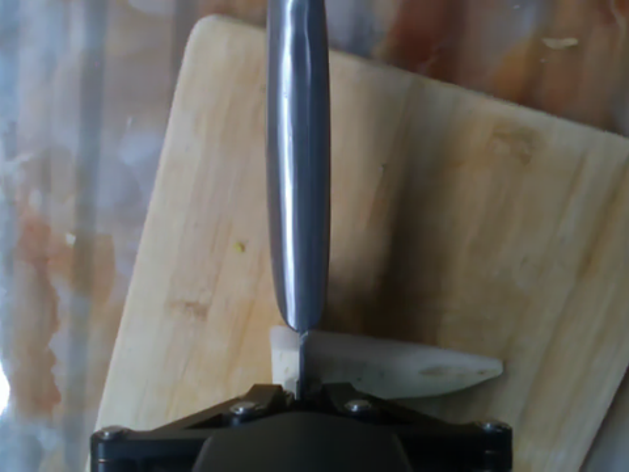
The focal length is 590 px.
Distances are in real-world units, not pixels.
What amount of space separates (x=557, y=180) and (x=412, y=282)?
78 millimetres

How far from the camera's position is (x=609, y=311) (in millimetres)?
275

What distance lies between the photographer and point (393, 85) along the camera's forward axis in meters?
0.255

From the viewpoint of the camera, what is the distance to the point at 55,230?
288mm

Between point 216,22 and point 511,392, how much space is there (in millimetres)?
216

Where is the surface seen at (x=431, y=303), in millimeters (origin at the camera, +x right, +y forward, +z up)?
(55, 276, -31)

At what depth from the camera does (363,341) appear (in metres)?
0.269

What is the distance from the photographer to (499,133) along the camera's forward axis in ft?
0.848

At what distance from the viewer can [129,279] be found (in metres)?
0.293

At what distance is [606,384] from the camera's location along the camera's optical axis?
0.283 meters

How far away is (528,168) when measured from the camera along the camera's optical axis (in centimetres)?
26.1

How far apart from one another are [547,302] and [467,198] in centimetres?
6.2

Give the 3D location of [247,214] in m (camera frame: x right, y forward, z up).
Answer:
(-0.031, 0.267, 0.010)

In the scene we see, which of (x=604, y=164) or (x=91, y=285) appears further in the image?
(x=91, y=285)

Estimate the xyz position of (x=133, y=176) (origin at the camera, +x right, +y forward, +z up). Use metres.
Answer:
(-0.086, 0.281, 0.028)

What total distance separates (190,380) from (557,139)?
0.201m

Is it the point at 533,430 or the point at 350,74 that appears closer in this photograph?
the point at 350,74

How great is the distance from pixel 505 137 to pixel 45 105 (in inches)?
8.23

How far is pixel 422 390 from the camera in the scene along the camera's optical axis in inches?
10.12

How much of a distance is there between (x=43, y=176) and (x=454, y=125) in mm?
192
